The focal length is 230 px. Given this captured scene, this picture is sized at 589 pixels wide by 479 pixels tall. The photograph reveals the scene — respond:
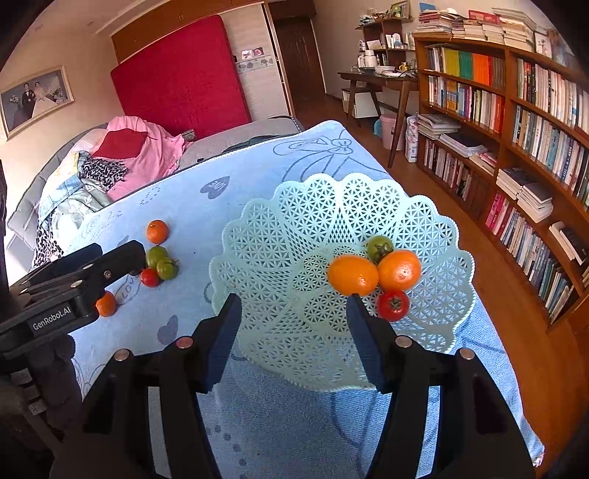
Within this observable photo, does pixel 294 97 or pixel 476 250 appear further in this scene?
pixel 294 97

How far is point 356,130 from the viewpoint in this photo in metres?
2.441

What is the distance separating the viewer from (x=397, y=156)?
181.2 cm

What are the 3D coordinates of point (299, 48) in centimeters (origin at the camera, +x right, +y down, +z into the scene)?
(17.5, -437.8, 374.4)

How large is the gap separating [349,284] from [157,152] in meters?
1.955

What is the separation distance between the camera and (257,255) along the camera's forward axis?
22.0cm

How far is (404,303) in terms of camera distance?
0.160 m

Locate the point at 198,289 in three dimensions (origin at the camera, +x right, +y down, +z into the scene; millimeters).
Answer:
(-111, 56, 251)

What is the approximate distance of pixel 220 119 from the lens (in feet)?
8.648

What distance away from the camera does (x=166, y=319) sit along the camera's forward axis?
0.228 meters

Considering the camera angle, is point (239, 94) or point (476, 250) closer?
point (476, 250)

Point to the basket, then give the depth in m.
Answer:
(295,221), 0.250 m

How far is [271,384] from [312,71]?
5751mm

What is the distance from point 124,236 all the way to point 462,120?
1650 millimetres

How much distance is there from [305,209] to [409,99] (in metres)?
2.002

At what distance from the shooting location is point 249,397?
0.157 meters

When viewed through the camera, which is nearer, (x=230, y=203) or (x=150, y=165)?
(x=230, y=203)

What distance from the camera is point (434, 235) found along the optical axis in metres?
0.190
